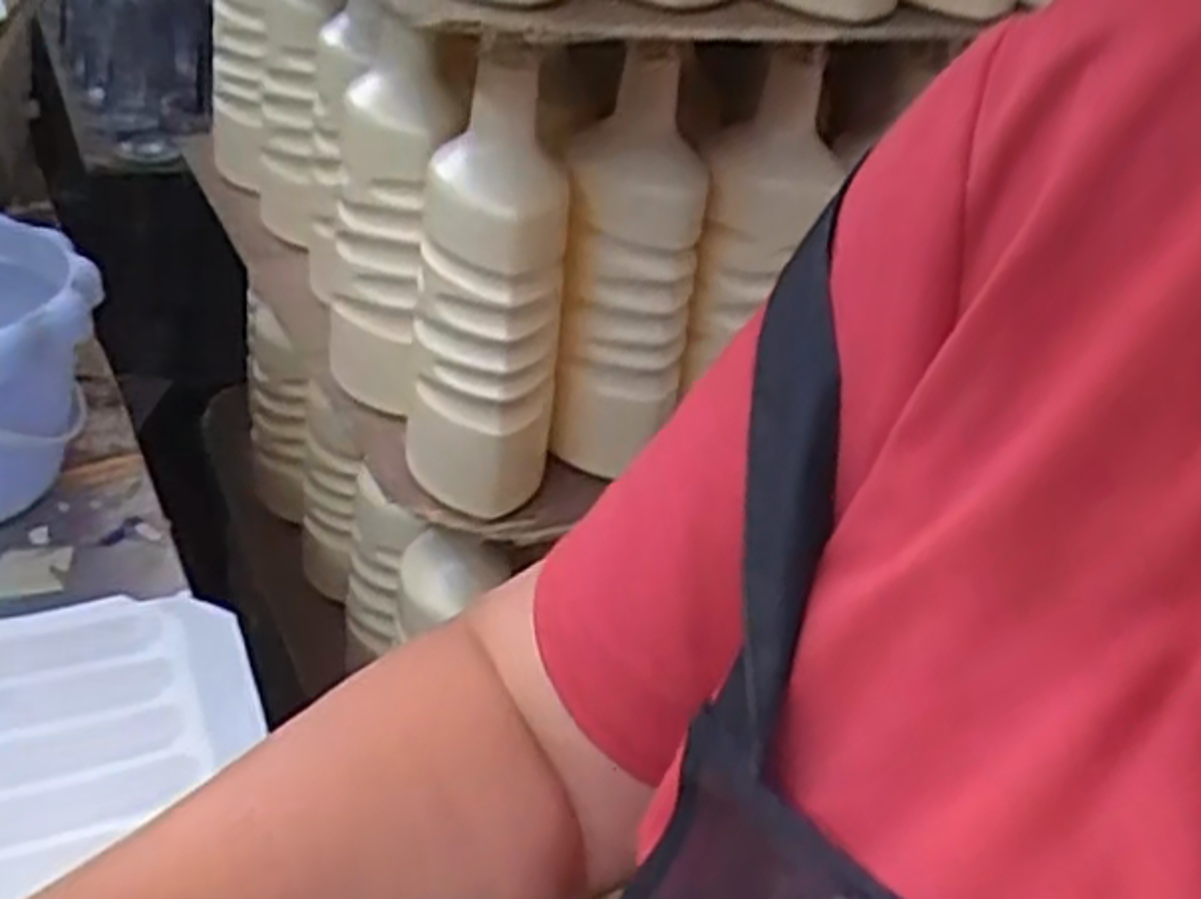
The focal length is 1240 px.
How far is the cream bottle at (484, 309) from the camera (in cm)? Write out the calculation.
Opposite edges: (509, 42), (472, 516)
Actual span ≈ 23.7 cm
Span in the image = √((509 - 472)² + (516 - 42)²) = 475 px
Distance = focal length · actual span / span in the image = 1240 · 23.7 / 475 = 61.9 cm
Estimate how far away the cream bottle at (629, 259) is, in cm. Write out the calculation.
Opposite edges: (638, 43), (613, 479)
Actual span ≈ 22.5 cm
Span in the image = √((638 - 613)² + (479 - 43)²) = 437 px
Distance = focal length · actual span / span in the image = 1240 · 22.5 / 437 = 63.8 cm
